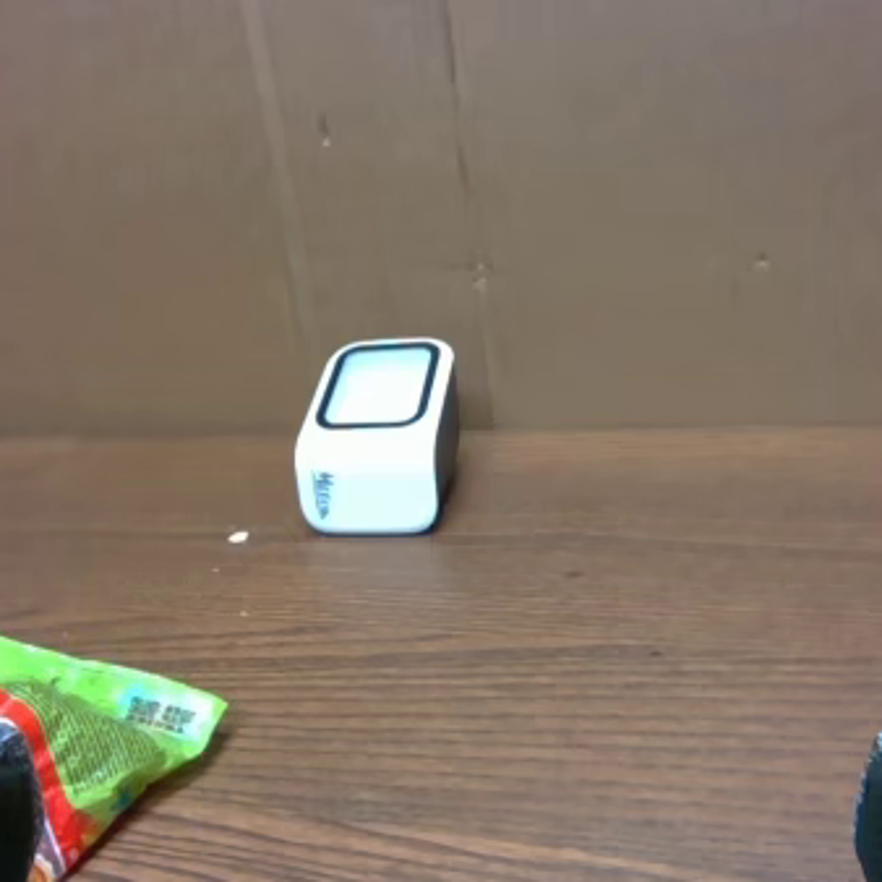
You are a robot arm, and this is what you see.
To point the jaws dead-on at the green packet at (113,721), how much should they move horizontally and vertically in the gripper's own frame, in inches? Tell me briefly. Shift 6 inches to the left and 7 inches down.
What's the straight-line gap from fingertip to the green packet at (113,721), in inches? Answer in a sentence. The green packet at (113,721) sits 12 inches from the gripper's fingertips.
